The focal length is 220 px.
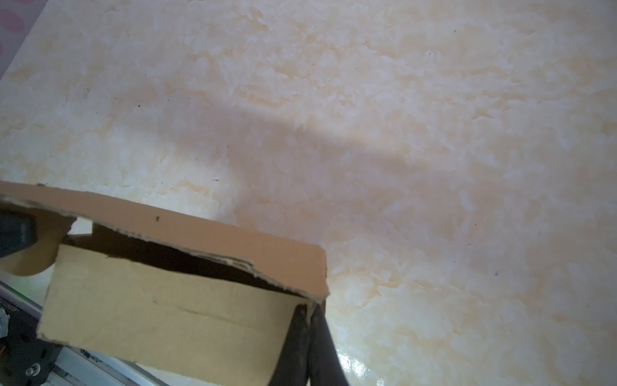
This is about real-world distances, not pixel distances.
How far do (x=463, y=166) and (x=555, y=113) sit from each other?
0.430 ft

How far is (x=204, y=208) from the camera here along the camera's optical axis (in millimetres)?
290

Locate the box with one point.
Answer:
(167, 307)

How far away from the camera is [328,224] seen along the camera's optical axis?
0.272m

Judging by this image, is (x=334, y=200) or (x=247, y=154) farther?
(x=247, y=154)

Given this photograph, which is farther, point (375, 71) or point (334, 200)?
point (375, 71)

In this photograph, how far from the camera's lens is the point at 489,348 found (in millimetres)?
234

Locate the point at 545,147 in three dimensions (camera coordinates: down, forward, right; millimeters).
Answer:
(-53, 262, 290)

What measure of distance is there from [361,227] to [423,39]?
0.261m

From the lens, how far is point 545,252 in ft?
0.800

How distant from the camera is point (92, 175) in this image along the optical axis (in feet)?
1.034

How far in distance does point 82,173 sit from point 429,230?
48.5 centimetres

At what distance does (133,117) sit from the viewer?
1.065 ft

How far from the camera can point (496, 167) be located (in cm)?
26.4

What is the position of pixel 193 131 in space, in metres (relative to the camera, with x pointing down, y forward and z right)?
(-0.084, 0.311, -0.163)

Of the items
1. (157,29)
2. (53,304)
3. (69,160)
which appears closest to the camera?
(53,304)

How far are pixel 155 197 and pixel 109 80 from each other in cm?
20.4

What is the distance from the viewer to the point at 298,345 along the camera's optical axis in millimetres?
69
